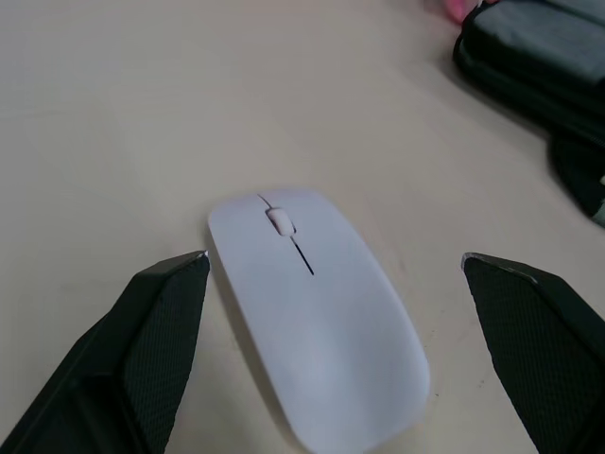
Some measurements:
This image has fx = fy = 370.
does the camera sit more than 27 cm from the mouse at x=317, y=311 no
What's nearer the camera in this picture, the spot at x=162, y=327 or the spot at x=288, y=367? The spot at x=162, y=327 is closer to the camera.
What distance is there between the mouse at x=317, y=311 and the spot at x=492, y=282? Roughly 6.5 cm.
